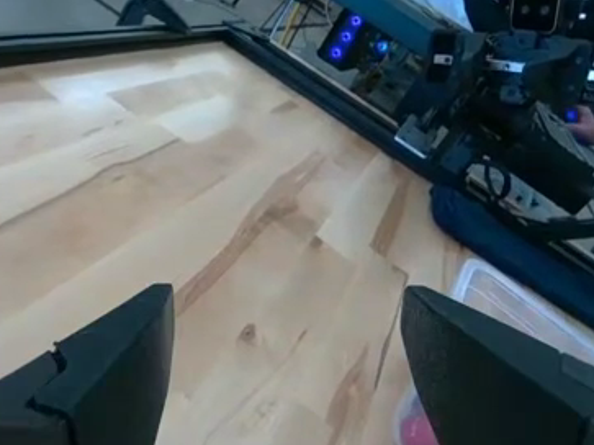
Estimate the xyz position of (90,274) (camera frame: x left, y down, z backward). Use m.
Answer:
(0.101, 0.025, -0.252)

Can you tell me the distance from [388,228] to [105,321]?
0.387 metres

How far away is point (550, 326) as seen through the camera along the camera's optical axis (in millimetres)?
377

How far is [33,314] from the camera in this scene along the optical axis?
0.719 ft

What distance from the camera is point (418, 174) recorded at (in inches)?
23.20

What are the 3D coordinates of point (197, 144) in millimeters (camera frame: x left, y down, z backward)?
(76, -59, -397)

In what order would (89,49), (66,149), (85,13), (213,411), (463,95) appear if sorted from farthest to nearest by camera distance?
(85,13) → (463,95) → (89,49) → (66,149) → (213,411)

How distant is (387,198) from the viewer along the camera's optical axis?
0.498m

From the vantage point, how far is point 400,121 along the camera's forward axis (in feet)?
2.245

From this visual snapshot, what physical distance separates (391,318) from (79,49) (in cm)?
31.7

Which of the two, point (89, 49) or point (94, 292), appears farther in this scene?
point (89, 49)

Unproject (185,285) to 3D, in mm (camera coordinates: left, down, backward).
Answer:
(60, 34, -282)

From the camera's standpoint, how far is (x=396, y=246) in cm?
43.8

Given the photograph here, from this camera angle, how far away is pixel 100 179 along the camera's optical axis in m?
0.309

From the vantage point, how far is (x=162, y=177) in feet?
1.127

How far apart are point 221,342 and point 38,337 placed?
8.8cm

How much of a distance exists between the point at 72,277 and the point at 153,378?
17.8 centimetres

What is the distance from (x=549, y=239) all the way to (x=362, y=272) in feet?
0.844

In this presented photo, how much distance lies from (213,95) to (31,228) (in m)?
0.260

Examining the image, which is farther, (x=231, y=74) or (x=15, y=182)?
(x=231, y=74)

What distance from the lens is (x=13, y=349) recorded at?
0.203m

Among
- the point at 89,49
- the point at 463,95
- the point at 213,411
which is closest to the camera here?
the point at 213,411

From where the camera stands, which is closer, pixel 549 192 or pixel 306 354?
pixel 306 354
